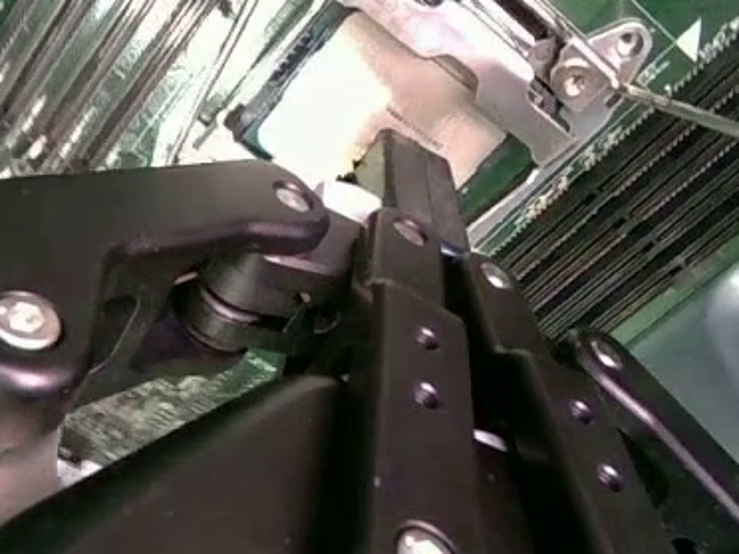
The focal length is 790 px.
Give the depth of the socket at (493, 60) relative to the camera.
151 millimeters.
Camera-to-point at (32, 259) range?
77 millimeters.
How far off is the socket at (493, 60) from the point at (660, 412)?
74 millimeters.
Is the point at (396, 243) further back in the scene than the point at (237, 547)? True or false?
True.
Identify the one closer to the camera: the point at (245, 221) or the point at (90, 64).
The point at (245, 221).
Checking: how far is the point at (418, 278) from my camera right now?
110 millimeters.
